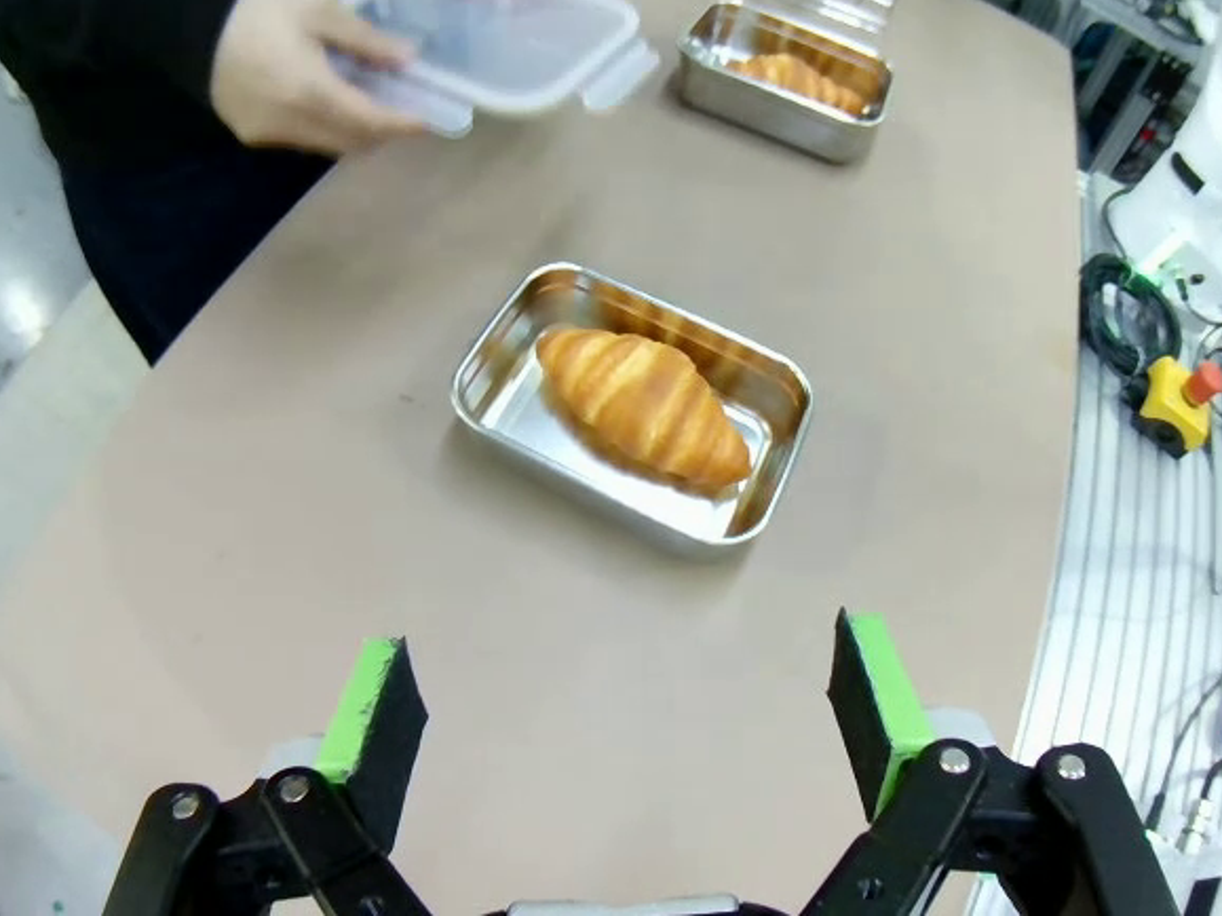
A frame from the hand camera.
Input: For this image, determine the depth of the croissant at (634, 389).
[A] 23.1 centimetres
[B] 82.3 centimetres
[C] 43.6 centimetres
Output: C
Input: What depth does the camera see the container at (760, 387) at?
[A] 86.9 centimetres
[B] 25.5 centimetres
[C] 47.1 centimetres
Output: C
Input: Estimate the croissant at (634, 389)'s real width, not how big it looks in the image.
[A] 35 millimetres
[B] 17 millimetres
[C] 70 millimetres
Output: C
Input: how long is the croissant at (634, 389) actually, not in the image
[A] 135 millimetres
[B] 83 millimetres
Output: A
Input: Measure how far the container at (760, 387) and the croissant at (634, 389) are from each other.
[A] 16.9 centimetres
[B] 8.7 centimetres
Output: B
